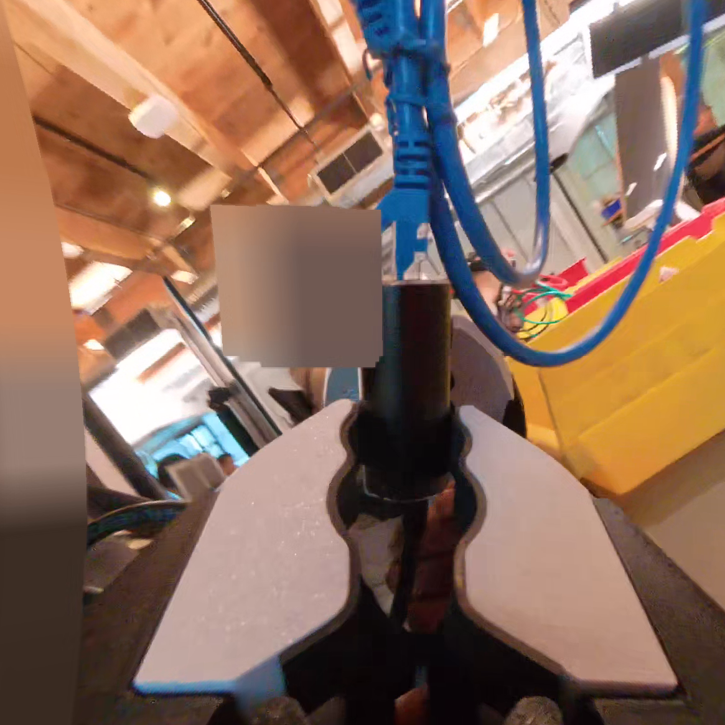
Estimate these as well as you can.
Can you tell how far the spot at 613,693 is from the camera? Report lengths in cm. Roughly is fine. 5 centimeters
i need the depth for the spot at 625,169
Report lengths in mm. 1253 millimeters
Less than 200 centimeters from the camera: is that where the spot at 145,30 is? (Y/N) N
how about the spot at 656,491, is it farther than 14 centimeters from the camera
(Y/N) Y
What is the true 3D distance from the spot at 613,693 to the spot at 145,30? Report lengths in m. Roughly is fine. 4.08 meters
